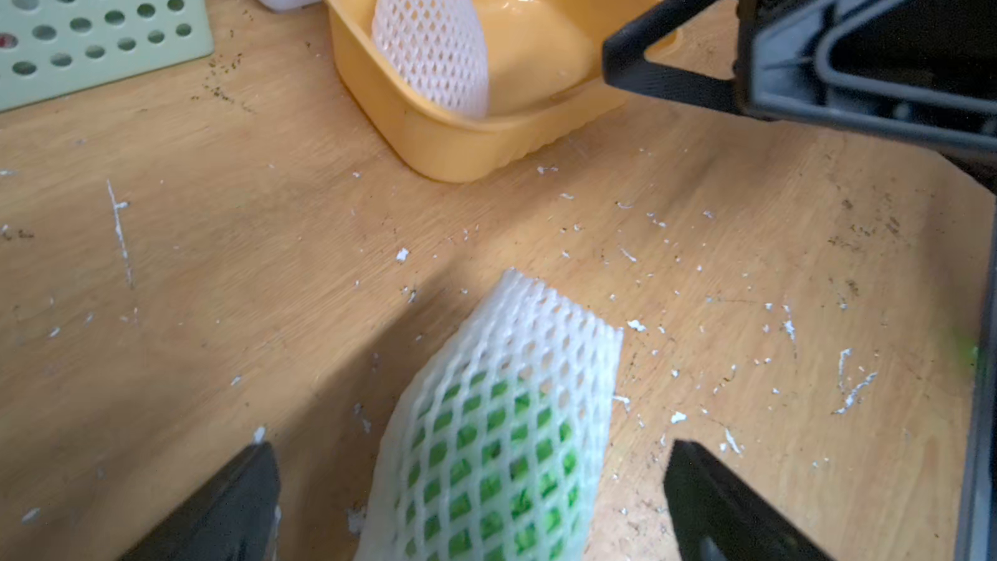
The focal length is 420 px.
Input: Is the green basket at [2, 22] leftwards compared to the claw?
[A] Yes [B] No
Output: A
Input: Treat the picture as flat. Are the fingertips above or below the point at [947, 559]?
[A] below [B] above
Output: B
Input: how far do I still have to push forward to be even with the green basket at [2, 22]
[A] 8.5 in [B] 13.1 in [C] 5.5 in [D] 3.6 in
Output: C
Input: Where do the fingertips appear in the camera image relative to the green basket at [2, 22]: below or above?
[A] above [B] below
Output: B
